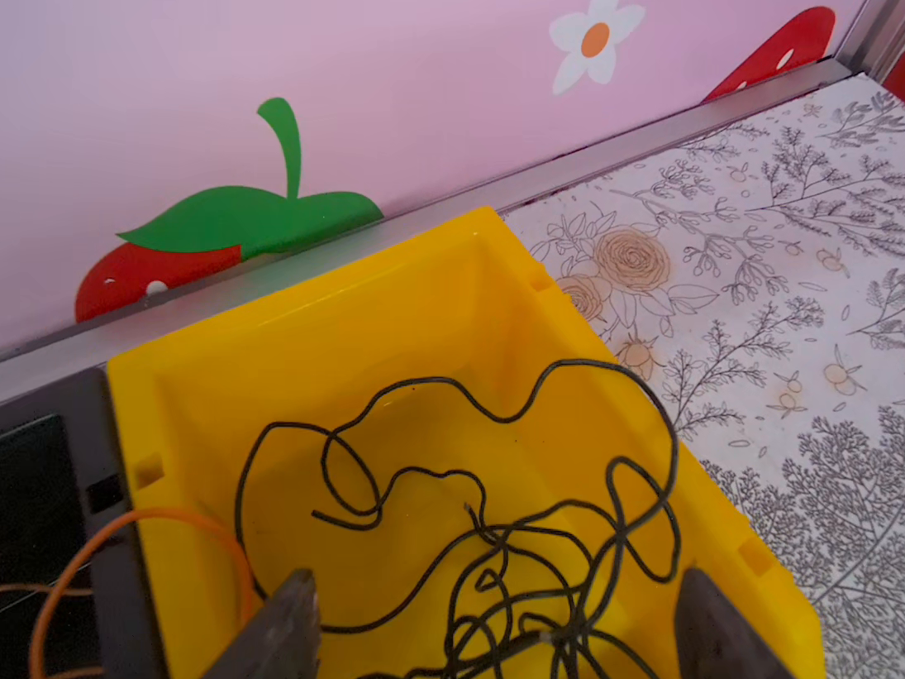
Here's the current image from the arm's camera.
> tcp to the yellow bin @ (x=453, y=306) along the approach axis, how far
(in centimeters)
around 11.4 cm
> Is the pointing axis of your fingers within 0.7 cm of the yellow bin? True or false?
false
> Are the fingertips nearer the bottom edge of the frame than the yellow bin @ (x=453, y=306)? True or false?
true
